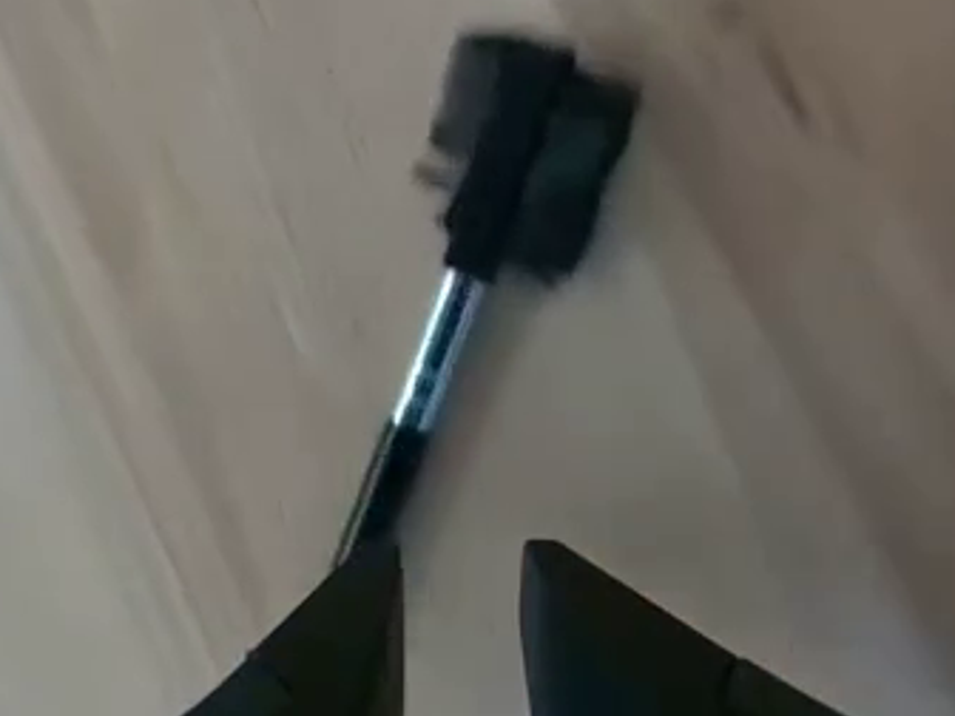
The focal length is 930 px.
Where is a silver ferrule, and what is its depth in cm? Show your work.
Position in the image: (461, 291)
Endpoints: (409, 428), (467, 277)
Apparent size = √((467 − 409)² + (428 − 277)²) = 162 px
Real size ≈ 2.1 cm
Depth = focal length × real size / apparent size = 930 × 2.1 / 162 = 12.1 cm
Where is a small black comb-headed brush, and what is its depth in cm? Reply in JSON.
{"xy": [532, 120], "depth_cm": 11.0}
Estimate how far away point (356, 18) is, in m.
0.12
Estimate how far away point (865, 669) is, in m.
0.11
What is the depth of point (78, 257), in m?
0.13
